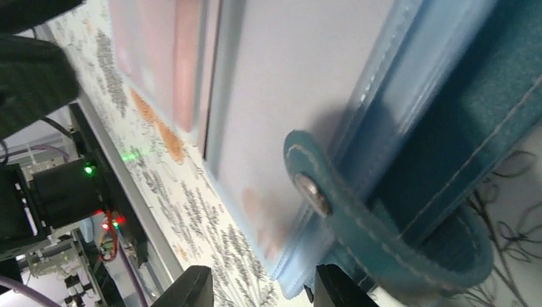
### Estimate the camera's range to point x=85, y=37.
279 mm

### Would you say point x=78, y=68 is behind point x=389, y=226, depth-wise, from the camera's view?
Yes

### Quick one: point x=37, y=147 or point x=344, y=145, which is farther out from the camera?
Point x=37, y=147

### is point x=433, y=112 closer than 84 mm to the camera
Yes

### For this image, determine the depth of point x=445, y=99.
60 mm

### Let me check the distance from point x=37, y=147 to point x=78, y=68.
343 mm

### From point x=85, y=37, how far is point x=445, y=99?
293 mm

